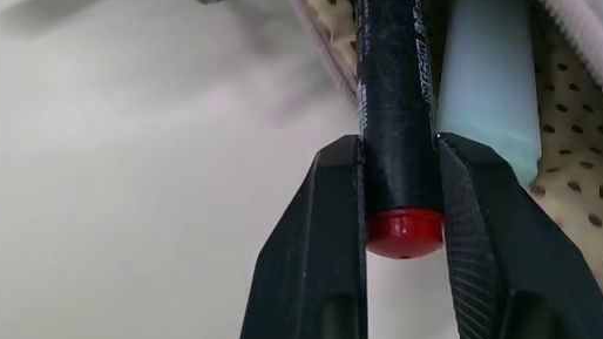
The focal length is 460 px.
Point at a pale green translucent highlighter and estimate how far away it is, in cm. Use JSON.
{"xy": [486, 87], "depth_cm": 12.3}
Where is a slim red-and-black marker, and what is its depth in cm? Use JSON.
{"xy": [394, 110], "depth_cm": 9.9}
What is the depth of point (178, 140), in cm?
14.0
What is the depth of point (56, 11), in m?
0.15
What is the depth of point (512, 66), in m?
0.13
